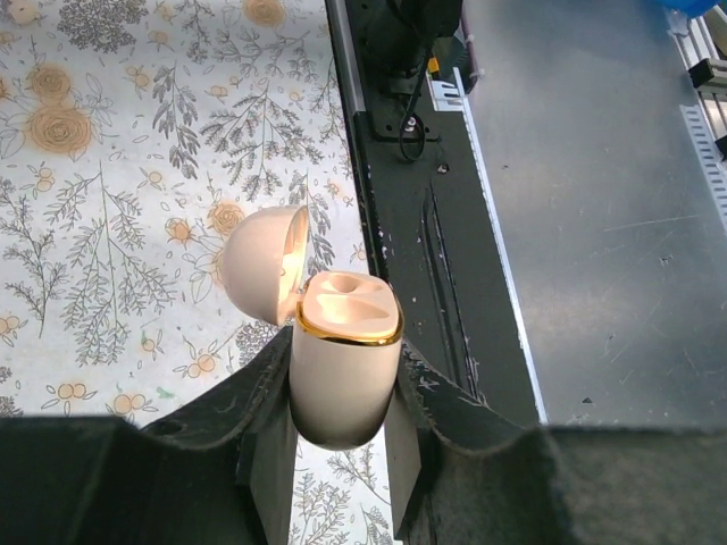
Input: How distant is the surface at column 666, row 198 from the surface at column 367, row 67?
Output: 388 mm.
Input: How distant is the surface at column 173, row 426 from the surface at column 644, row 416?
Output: 516 mm.
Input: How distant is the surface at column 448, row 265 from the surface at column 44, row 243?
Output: 323 mm.
